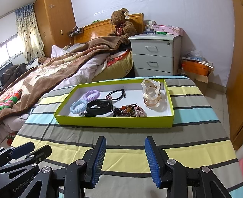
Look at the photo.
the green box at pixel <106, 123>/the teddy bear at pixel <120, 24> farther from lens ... teddy bear
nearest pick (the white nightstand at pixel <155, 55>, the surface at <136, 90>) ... surface at <136, 90>
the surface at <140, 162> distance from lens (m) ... 0.169
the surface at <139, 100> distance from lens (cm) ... 30.3
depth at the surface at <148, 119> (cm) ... 21.0
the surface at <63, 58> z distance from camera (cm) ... 126.3
